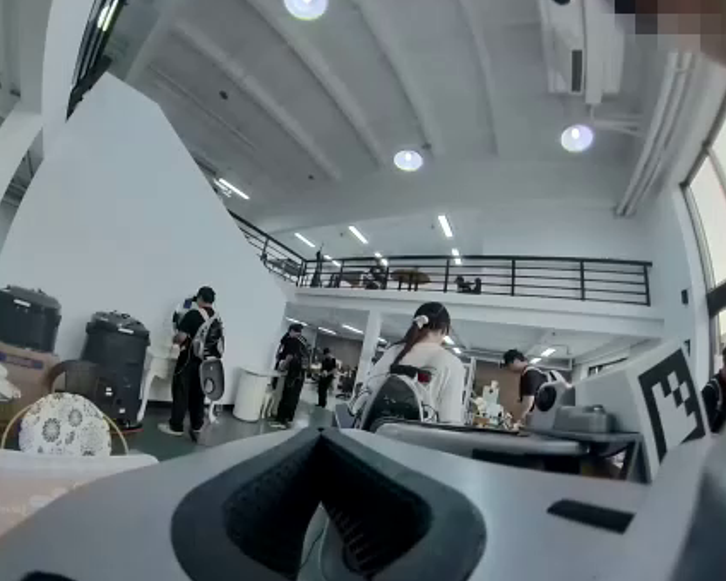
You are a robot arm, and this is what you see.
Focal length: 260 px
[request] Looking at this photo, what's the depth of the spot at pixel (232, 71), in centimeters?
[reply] Maybe 385.6 cm.
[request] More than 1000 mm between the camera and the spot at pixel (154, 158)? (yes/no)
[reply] Yes.
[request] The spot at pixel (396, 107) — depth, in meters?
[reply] Roughly 4.896 m.
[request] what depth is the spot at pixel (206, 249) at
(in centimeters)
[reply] 298.4 cm, roughly.
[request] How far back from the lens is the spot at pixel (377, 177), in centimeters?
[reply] The spot at pixel (377, 177) sits about 674.7 cm away.
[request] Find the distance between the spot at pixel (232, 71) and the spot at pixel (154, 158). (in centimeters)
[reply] 325.8 cm
